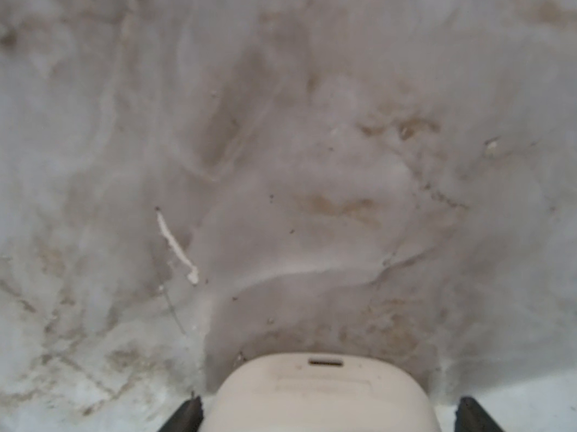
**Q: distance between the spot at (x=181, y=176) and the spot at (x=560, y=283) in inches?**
around 3.6 inches

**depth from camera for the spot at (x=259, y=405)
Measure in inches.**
around 3.1 inches

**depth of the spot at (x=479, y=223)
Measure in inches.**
around 3.1 inches

